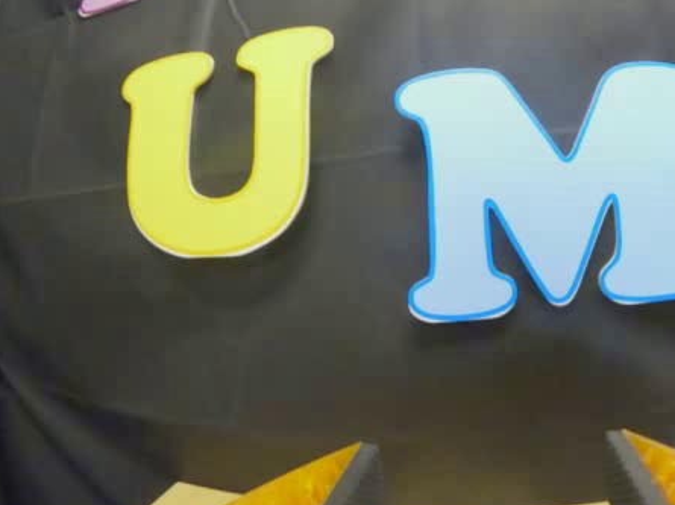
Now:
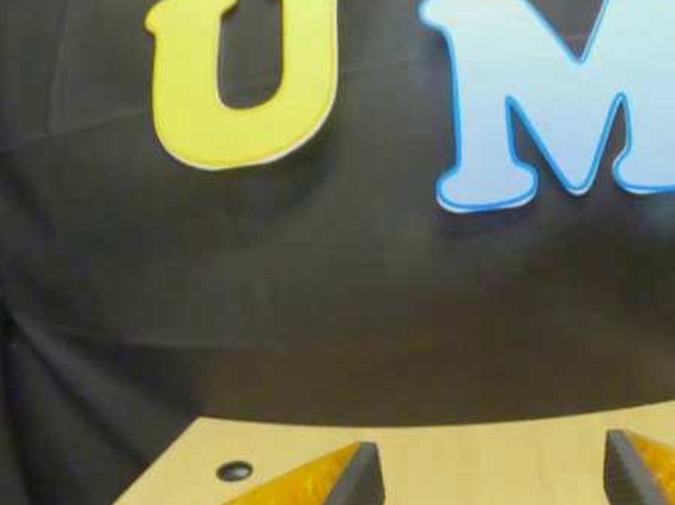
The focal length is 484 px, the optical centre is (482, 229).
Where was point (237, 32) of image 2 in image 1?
[210, 110]
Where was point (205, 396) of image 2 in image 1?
[182, 463]
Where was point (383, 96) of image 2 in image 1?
[356, 190]
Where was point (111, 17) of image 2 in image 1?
[93, 77]
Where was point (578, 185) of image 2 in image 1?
[561, 297]
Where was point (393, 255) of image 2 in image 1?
[365, 356]
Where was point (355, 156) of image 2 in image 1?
[328, 253]
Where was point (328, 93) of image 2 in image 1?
[299, 186]
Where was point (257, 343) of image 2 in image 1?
[230, 427]
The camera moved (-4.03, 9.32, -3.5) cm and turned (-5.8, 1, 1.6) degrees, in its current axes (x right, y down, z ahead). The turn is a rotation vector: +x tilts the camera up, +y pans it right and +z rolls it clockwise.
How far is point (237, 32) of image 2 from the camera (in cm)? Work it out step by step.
In image 1: (210, 110)
Lens distortion: too large to triangulate
Depth ≈ 62.5 cm
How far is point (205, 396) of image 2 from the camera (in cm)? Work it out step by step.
In image 1: (182, 463)
Lens distortion: too large to triangulate
Depth ≈ 72.1 cm
